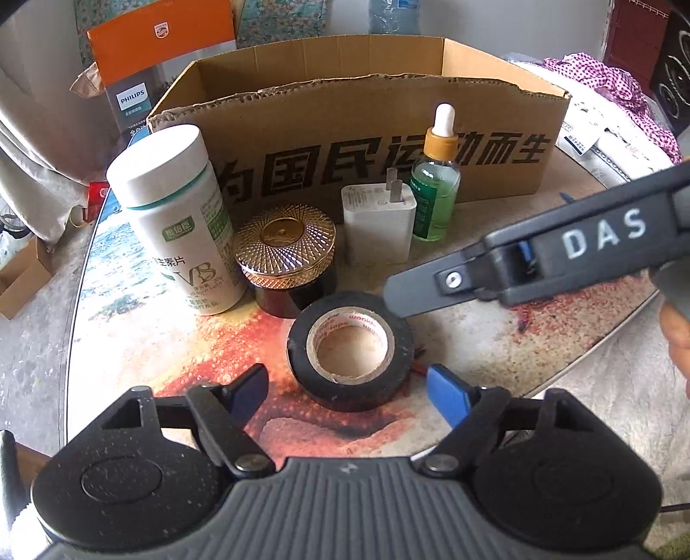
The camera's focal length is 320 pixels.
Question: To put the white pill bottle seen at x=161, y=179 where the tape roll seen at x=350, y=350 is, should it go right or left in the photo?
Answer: Right

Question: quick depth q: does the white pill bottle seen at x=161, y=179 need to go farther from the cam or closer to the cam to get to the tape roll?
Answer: Farther

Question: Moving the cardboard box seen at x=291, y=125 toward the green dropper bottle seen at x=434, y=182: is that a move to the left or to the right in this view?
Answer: Right

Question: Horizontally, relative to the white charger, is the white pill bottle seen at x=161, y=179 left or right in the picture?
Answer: Left

